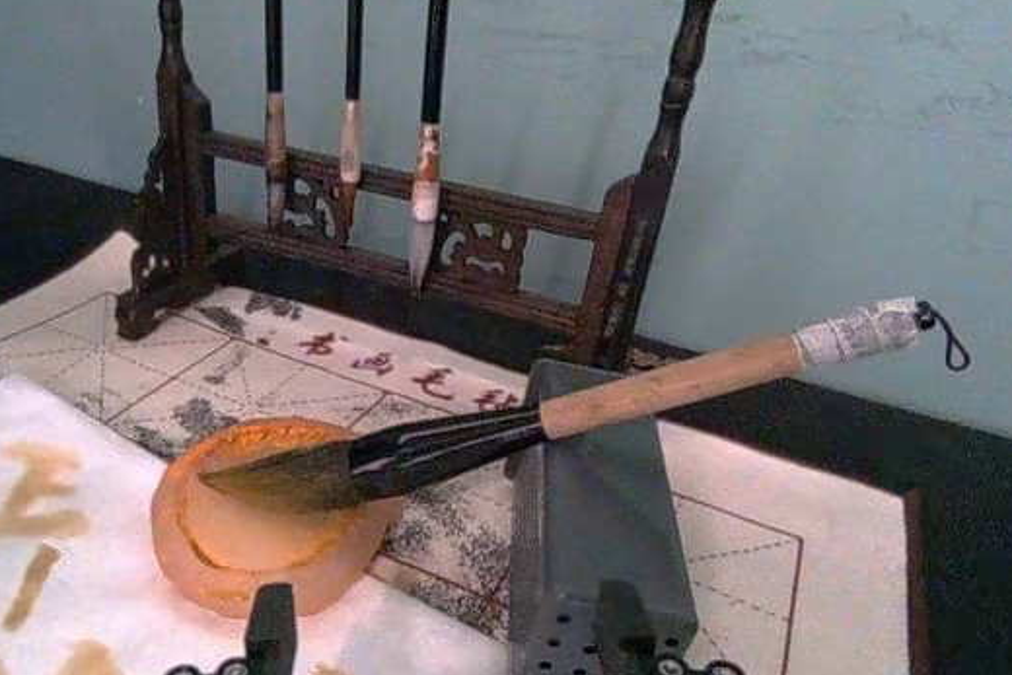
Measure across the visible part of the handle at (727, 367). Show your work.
Actual size ~ 11.2 cm
Endpoints: (542, 417), (916, 318)
Size in pixels = sqrt((916 - 542)**2 + (417 - 318)**2) = 387 px
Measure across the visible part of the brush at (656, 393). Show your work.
Actual size ~ 23.8 cm
Endpoints: (241, 498), (934, 324)
Size in pixels = sqrt((934 - 241)**2 + (498 - 324)**2) = 715 px
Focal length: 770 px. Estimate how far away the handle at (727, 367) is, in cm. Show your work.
Depth = focal length * actual size / size in pixels = 770 * 11.2 / 387 = 22.3 cm
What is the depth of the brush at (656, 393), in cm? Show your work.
Depth = focal length * actual size / size in pixels = 770 * 23.8 / 715 = 25.6 cm
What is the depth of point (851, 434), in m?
0.392
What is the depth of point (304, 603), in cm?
27.1
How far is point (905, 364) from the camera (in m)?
0.412
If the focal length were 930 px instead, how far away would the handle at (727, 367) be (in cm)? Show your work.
Depth = focal length * actual size / size in pixels = 930 * 11.2 / 387 = 26.9 cm
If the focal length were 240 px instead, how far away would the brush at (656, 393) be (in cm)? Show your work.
Depth = focal length * actual size / size in pixels = 240 * 23.8 / 715 = 8.0 cm
